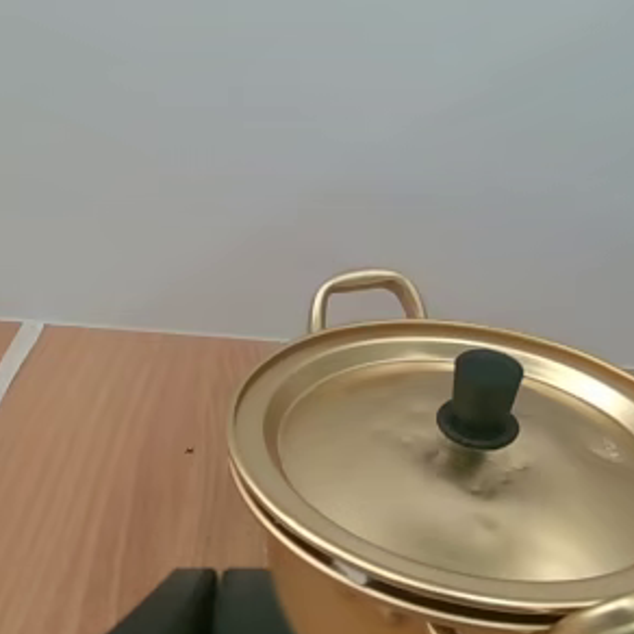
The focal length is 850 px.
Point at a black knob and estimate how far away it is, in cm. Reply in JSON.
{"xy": [478, 420], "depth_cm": 27.7}
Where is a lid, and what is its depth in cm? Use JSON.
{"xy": [483, 467], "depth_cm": 27.0}
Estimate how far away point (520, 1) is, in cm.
39.8
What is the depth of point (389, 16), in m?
0.402
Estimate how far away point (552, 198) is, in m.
0.449
